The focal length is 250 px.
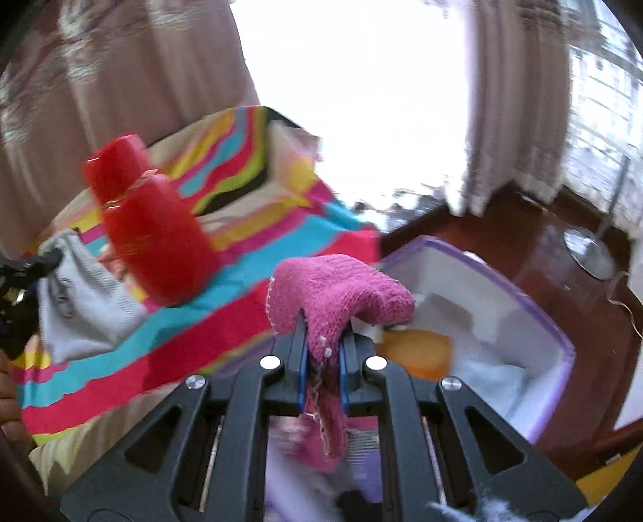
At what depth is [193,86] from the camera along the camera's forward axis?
1.591 feet

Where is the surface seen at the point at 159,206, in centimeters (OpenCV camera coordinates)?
(-19.0, -5.0, 23.7)

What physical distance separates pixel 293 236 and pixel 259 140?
251mm

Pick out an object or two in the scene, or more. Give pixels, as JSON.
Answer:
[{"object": "pink sock", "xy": [338, 289]}, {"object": "purple-rimmed box", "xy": [555, 333]}]

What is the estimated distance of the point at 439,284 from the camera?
0.32 m

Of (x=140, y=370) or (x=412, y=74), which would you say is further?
(x=412, y=74)

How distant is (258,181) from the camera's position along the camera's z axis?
0.49 metres

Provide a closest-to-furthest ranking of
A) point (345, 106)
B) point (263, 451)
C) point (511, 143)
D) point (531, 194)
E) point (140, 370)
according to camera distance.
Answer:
point (263, 451) → point (140, 370) → point (345, 106) → point (511, 143) → point (531, 194)

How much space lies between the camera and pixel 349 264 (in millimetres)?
136

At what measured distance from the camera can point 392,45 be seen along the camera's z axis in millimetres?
673

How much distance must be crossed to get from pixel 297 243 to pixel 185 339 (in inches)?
7.94

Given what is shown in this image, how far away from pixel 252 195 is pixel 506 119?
4.115 ft

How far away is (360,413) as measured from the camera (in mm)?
63

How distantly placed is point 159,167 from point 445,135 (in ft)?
3.74

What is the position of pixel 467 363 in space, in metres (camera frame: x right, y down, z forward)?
(0.168, 0.135, 0.235)

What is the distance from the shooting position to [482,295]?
0.27m

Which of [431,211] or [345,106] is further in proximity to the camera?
[431,211]

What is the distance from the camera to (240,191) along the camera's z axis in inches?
19.23
